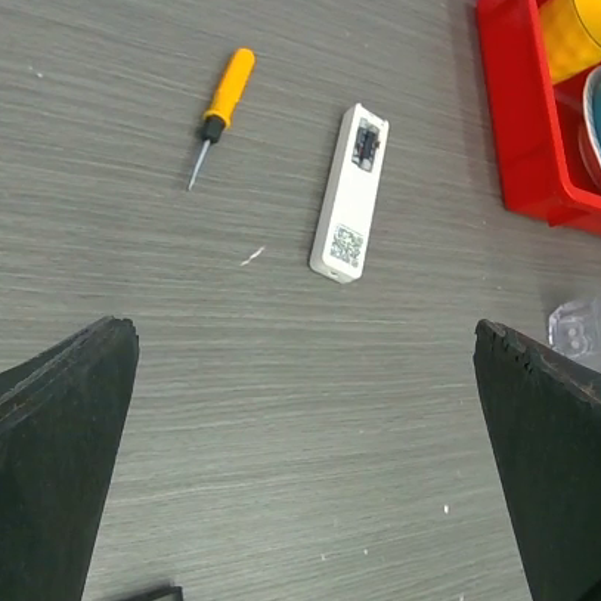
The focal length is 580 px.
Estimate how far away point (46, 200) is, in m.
0.334
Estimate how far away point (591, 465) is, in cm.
8.7
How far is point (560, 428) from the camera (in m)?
0.098
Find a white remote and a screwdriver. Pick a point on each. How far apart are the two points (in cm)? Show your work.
White remote: at (340, 244), depth ≈ 42.0 cm
Screwdriver: at (235, 79), depth ≈ 41.4 cm
Offset across the image ≈ 14.0 cm
Depth offset = 42.0 - 41.4 = 0.6 cm
Straight-line distance = sqrt(offset across the image^2 + depth offset^2) = sqrt(14.0^2 + 0.6^2) = 14.0 cm
